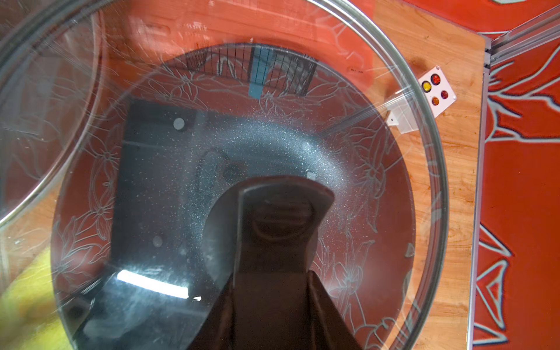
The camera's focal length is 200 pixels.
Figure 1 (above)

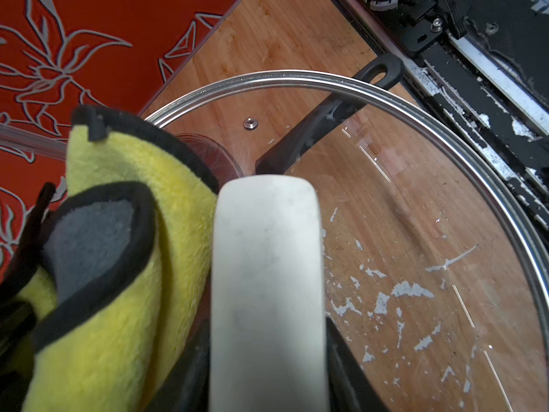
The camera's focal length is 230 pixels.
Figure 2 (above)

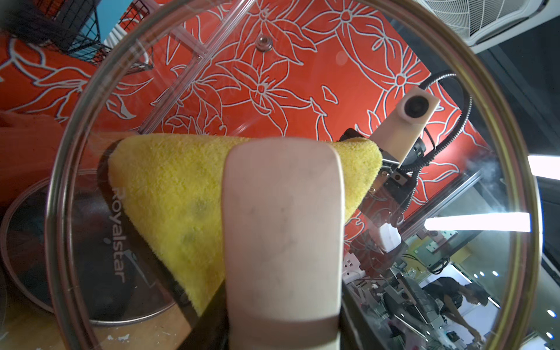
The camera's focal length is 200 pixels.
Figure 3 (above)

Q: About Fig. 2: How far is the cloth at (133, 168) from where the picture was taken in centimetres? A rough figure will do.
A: 9 centimeters.
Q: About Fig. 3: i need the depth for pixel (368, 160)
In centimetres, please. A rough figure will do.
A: That's 18 centimeters.
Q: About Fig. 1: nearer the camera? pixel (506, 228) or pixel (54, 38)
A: Pixel (54, 38) is closer.
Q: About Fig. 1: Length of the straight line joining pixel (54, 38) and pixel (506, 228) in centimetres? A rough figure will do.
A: 64 centimeters or so.
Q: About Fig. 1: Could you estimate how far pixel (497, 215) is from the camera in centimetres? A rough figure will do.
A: Roughly 38 centimeters.
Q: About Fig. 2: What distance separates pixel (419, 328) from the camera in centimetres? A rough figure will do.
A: I'd estimate 25 centimeters.
